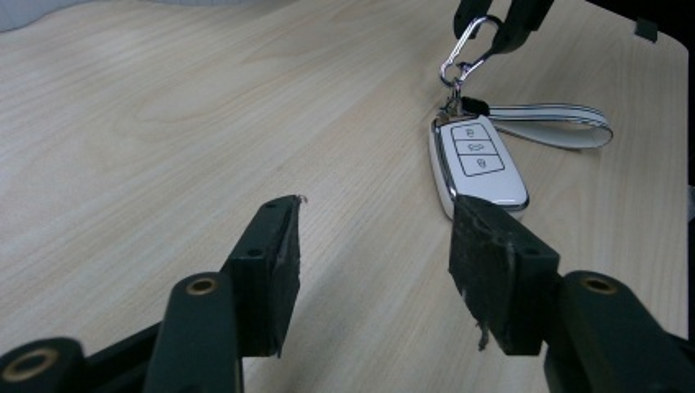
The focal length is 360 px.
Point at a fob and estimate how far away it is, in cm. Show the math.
Pixel: (474, 167)
Edge pixels: (433, 167), (513, 167)
Apparent size = 513 - 433 = 80 px
True size ≈ 3.8 cm
Depth = focal length × true size / apparent size = 360 × 3.8 / 80 = 17.1 cm
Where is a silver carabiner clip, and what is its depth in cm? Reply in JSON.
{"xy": [471, 28], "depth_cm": 20.1}
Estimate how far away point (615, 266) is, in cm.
17.0
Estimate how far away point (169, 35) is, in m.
0.214
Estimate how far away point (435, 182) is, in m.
0.181
